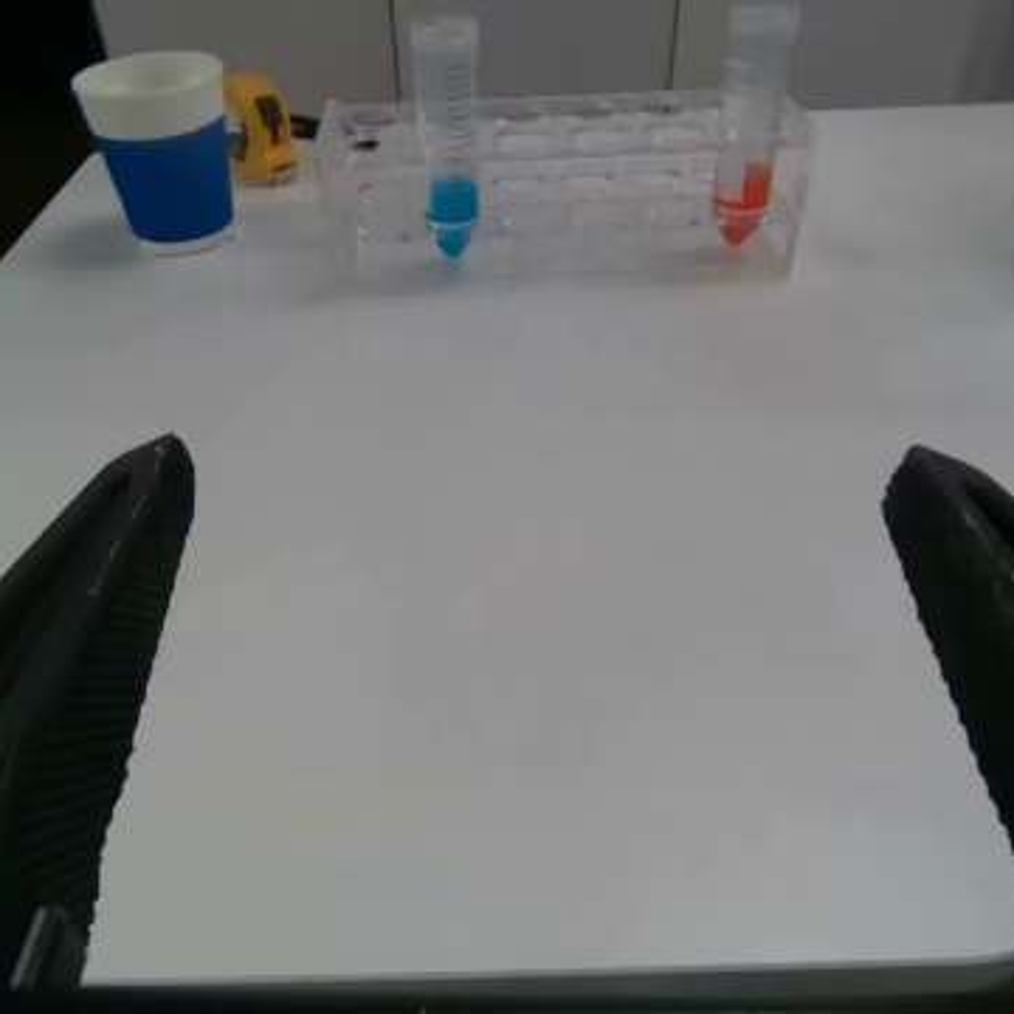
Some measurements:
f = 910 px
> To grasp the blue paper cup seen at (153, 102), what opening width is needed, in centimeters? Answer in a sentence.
The blue paper cup seen at (153, 102) has a width of 6.3 cm.
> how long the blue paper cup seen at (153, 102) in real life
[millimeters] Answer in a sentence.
The overall length of the blue paper cup seen at (153, 102) works out to 106 mm.
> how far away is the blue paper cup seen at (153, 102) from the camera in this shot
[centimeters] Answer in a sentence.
From where the picture was taken, the blue paper cup seen at (153, 102) is about 45.5 cm away.
